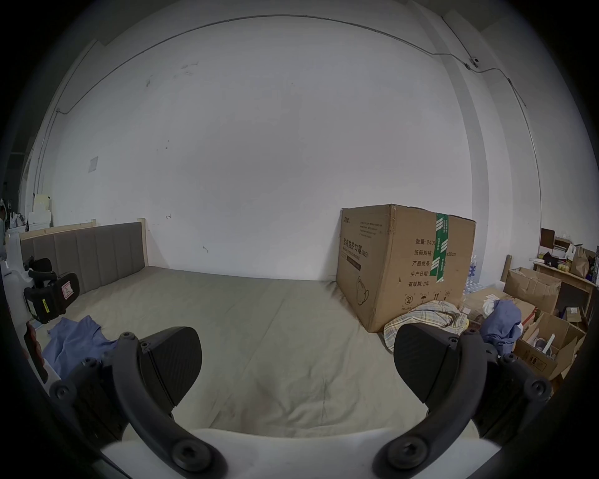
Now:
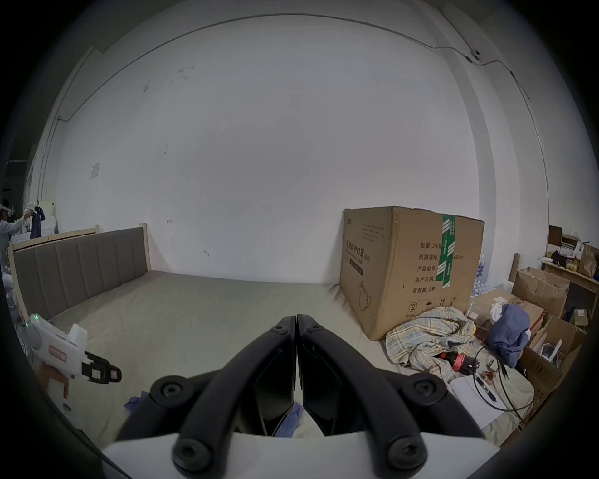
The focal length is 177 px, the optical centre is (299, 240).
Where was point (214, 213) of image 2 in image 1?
[213, 210]
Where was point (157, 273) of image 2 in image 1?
[154, 269]
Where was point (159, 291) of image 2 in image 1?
[157, 286]
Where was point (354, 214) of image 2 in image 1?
[351, 213]
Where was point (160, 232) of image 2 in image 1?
[158, 227]
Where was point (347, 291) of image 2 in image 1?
[344, 287]
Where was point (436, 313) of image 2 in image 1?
[431, 306]
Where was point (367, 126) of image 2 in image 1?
[365, 129]
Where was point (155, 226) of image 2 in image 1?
[153, 221]
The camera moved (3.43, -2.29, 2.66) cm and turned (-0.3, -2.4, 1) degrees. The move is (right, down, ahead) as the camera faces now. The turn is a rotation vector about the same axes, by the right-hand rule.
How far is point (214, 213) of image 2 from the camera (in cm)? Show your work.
Match in image 1: (213, 210)
Lens distortion: too large to triangulate
Depth by eye: about 109.0 cm
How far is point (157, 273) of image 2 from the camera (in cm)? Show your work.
Match in image 1: (154, 269)
Lens distortion: too large to triangulate
Depth by eye: about 105.6 cm
